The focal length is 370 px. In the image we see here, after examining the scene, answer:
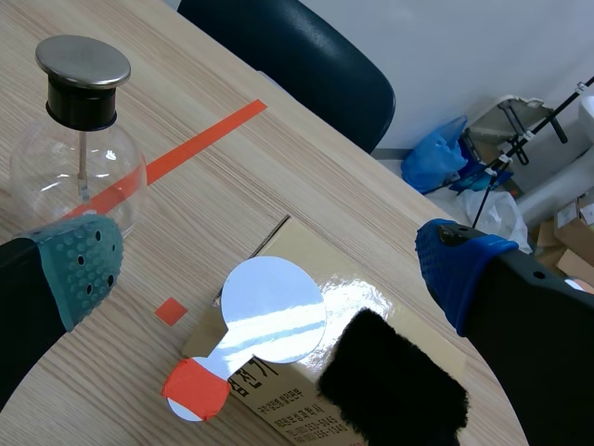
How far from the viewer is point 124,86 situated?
434 mm

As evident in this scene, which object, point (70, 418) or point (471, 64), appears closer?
point (70, 418)

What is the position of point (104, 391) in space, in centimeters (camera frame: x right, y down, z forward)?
(-13.9, 12.0, 25.1)

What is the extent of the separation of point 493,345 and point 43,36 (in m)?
0.55

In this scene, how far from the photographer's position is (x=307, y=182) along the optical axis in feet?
1.55

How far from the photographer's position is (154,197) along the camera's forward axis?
361 millimetres

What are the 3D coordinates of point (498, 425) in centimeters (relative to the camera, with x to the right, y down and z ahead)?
(20.6, 21.5, 37.6)

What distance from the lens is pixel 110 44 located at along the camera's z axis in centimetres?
46.9

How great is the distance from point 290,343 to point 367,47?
4.100 ft

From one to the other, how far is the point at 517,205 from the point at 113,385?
2223 mm

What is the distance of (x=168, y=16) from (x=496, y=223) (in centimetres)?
169.2

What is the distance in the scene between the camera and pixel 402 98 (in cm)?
152.5

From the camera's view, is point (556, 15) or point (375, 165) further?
point (556, 15)

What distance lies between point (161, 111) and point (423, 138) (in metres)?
1.63

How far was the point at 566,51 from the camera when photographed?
170.9cm

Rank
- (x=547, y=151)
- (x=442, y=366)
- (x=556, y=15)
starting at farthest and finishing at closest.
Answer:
1. (x=547, y=151)
2. (x=556, y=15)
3. (x=442, y=366)

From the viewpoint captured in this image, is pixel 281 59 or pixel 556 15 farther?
pixel 556 15

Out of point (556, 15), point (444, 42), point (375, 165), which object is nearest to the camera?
point (375, 165)

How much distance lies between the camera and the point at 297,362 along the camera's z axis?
21.3cm

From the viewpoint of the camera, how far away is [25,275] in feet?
0.25

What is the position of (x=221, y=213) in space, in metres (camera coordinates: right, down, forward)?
(-0.086, -0.008, 0.384)

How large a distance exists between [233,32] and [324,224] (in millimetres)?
414

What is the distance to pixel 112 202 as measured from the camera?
0.27 metres
